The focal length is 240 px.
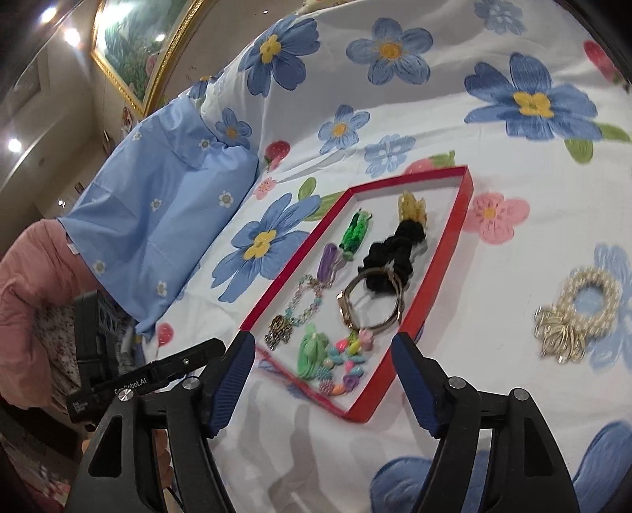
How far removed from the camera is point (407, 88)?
14.65 inches

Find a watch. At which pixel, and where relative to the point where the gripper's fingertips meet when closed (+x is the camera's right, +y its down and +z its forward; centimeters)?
(371, 304), offset (4.8, -0.4, 10.4)

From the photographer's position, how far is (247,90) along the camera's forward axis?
52.9 cm

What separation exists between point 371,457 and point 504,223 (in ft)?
0.76

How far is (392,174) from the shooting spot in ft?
1.25

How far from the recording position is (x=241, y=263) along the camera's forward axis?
18.92 inches

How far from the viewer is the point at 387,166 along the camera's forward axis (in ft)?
1.32

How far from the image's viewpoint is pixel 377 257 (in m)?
0.24

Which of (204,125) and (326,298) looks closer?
(326,298)

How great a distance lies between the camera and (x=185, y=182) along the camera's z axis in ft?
2.36

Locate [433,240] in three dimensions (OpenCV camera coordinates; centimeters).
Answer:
(11.8, -3.2, 23.5)

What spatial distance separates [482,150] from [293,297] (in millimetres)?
341

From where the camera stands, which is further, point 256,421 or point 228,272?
point 228,272

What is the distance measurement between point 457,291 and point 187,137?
96.3 centimetres

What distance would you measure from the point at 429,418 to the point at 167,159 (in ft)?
3.30

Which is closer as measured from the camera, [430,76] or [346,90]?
[430,76]

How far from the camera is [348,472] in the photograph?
4.26 inches

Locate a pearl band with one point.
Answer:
(588, 299)

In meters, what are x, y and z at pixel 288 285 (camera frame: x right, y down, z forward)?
(-0.045, 0.020, 0.338)
